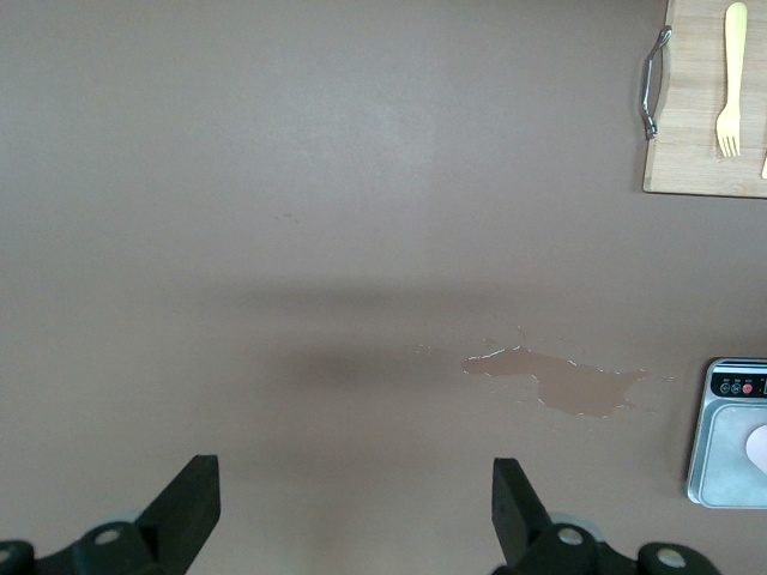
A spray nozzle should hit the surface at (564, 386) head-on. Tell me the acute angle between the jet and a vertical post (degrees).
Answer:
0°
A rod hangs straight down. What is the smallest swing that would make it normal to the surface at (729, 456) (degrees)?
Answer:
1°
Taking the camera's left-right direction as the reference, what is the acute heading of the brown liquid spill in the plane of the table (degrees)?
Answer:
12°
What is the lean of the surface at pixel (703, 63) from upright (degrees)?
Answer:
86°
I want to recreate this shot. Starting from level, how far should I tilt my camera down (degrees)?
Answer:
79°
